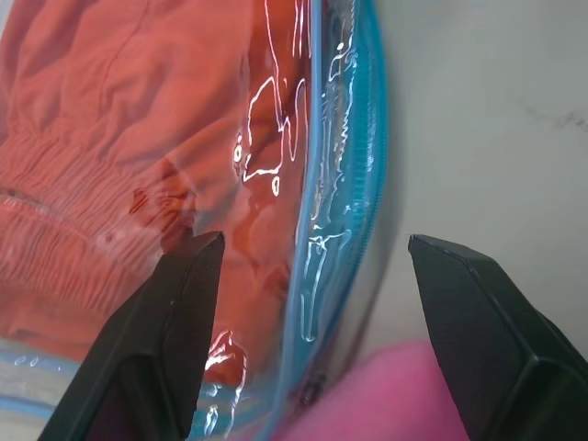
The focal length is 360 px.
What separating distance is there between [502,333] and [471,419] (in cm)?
2.0

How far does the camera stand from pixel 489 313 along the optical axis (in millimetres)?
66

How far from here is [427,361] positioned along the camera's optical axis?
102mm

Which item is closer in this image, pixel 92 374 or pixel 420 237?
pixel 92 374

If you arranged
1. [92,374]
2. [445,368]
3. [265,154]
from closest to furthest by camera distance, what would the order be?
[92,374] < [445,368] < [265,154]

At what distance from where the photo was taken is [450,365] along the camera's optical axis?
78mm

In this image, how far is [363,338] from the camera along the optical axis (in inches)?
4.50

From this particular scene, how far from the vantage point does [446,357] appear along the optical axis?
0.08 meters

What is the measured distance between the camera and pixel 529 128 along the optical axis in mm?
120

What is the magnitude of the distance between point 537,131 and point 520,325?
0.09m

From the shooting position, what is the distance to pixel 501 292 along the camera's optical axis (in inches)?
2.67

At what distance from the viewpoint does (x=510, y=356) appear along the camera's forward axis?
62 mm

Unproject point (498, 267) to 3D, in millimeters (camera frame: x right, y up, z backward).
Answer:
(42, -10, -74)

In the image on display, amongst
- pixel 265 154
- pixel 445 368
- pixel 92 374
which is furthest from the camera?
pixel 265 154

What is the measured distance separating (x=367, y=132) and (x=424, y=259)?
2.12 inches

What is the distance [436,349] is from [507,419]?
22 mm

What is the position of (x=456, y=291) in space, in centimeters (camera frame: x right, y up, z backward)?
(3.4, -1.5, -7.6)

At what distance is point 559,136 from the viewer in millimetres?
117

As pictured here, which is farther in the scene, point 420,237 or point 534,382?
point 420,237

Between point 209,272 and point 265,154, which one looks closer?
point 209,272

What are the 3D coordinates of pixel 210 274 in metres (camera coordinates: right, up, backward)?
(-0.020, -0.012, -0.085)

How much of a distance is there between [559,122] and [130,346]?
138mm
